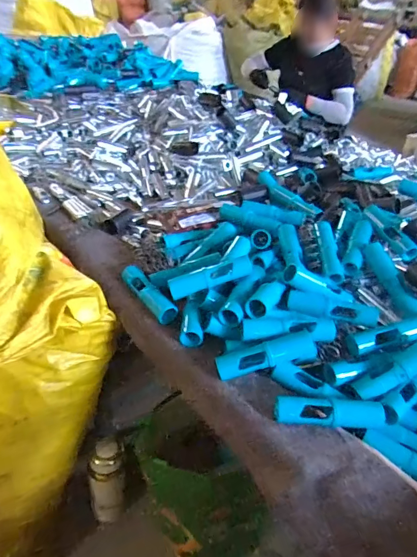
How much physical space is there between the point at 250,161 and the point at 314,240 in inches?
17.40

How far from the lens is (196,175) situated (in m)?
0.951

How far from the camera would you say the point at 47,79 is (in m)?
1.449

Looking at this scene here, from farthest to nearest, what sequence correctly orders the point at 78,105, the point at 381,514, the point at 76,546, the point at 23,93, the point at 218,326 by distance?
the point at 23,93, the point at 78,105, the point at 76,546, the point at 218,326, the point at 381,514

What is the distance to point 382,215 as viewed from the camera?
2.265 feet

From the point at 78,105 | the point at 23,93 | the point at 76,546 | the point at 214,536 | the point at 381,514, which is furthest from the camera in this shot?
the point at 23,93

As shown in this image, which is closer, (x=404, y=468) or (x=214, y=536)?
(x=404, y=468)

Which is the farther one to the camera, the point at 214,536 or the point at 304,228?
the point at 214,536

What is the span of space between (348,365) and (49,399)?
1.454 feet

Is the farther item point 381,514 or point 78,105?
point 78,105

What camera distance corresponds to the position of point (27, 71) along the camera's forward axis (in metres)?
1.517

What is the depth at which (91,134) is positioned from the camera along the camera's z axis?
42.15 inches

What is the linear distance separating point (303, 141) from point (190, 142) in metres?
0.318

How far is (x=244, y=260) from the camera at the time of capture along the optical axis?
0.566 metres

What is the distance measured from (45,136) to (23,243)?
602 mm

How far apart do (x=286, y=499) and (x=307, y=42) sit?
2.235 meters

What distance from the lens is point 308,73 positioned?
6.945 feet

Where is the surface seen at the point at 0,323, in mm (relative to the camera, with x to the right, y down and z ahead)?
(-285, 61, 542)

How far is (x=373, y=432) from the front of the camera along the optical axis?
1.488ft

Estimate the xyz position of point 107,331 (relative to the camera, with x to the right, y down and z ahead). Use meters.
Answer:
(-0.160, 0.083, 0.627)

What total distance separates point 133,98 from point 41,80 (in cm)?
43.3

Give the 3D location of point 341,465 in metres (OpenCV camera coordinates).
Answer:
(0.143, 0.201, 0.427)

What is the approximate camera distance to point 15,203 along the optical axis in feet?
2.082
